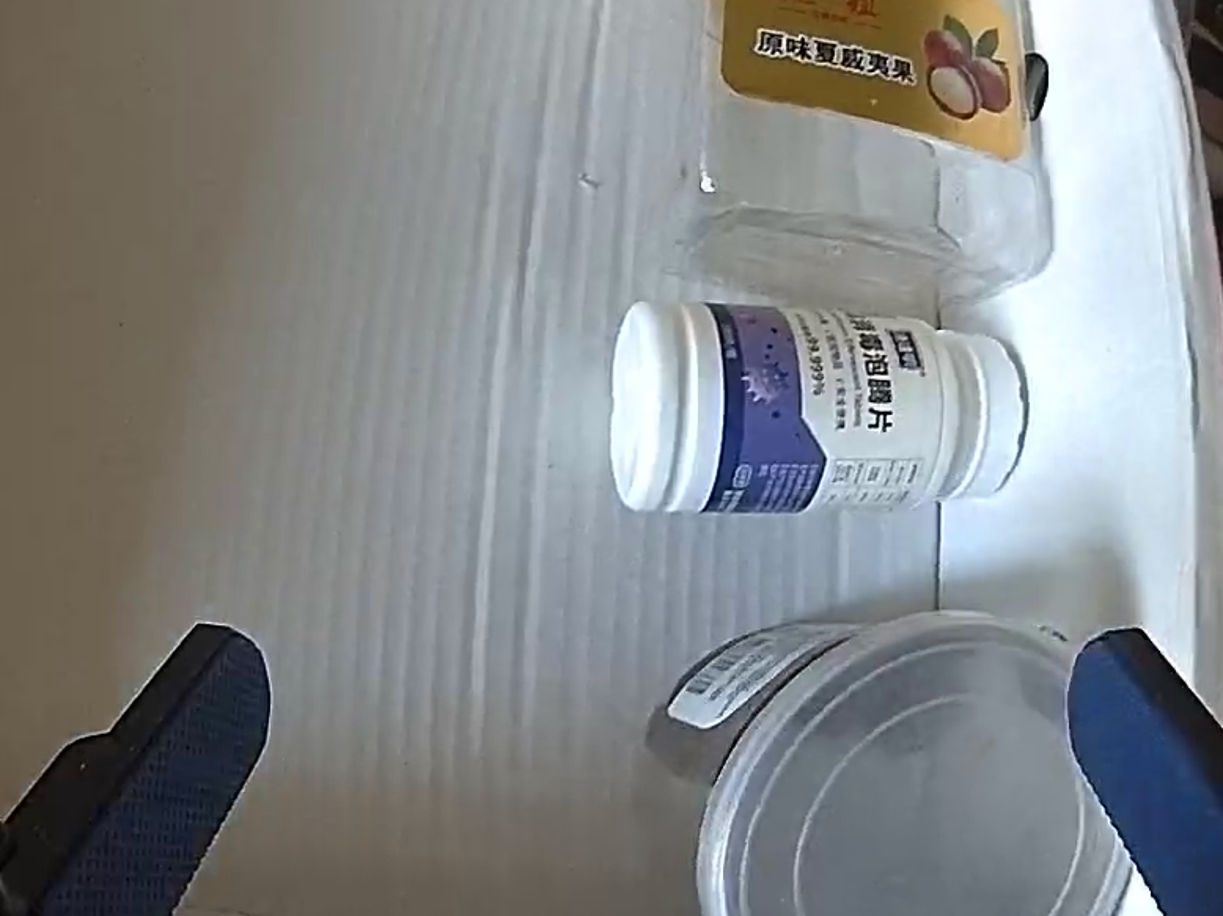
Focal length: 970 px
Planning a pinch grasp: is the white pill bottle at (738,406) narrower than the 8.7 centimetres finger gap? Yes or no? yes
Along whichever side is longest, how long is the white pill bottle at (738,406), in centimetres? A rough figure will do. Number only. 10
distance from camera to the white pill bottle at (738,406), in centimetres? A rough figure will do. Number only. 22
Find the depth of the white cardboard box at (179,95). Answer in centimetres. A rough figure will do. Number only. 24
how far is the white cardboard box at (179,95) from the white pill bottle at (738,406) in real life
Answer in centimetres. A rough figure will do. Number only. 17
